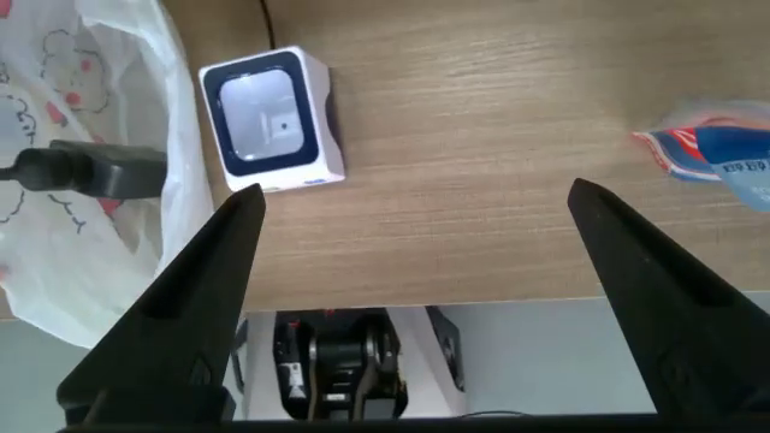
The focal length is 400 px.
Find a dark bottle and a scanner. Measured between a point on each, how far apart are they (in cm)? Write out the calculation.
Dark bottle: pixel (102, 171), depth: about 31.7 cm
Scanner: pixel (267, 118), depth: about 31.4 cm
Gap across the image: about 14.0 cm
Depth gap = 31.7 - 31.4 = 0.3 cm
Distance = sqrt(gap across the image^2 + depth gap^2) = sqrt(14.0^2 + 0.3^2) = 14.0 cm
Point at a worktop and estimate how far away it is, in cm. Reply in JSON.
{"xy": [483, 143], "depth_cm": 34.8}
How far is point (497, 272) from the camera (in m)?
0.35
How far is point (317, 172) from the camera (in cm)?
32.0
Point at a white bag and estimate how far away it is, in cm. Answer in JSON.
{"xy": [72, 277], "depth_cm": 36.0}
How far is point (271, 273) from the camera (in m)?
0.38
